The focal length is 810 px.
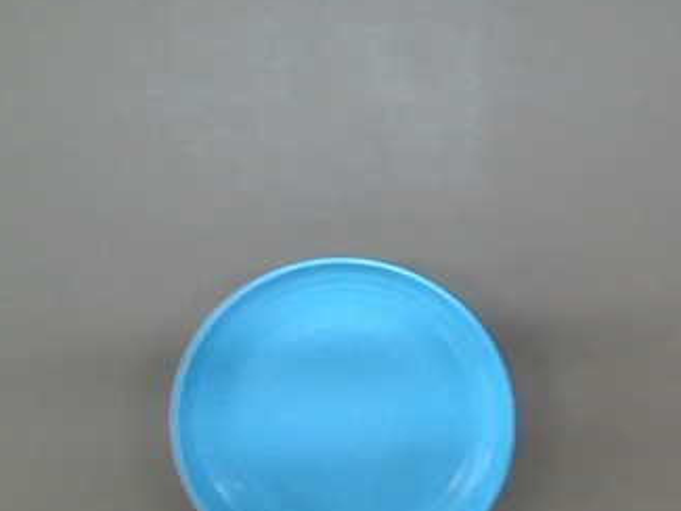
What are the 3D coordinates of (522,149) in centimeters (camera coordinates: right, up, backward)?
(10.6, 6.1, -47.3)

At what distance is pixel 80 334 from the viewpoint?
1.612 ft

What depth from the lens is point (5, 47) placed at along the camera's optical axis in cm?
48.0

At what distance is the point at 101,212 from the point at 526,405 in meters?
0.277

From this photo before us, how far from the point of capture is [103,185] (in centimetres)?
48.4

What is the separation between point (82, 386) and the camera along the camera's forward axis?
1.620ft

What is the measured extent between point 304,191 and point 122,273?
11.8 cm

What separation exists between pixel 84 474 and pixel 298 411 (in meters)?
0.139

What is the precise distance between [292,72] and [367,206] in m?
0.087

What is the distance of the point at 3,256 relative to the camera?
1.605 feet

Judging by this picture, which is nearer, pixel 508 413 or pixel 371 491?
pixel 508 413

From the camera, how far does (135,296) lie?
0.488 m

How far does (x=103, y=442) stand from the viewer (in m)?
0.496

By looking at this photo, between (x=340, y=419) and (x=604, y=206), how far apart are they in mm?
202

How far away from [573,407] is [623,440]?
39mm

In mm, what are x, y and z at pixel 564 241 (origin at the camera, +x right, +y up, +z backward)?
(133, 8, -476)

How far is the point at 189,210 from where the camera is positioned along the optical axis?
1.585 feet

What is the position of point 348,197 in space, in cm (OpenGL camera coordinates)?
(0.5, 3.3, -47.9)

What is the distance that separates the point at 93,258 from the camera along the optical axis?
48.7cm
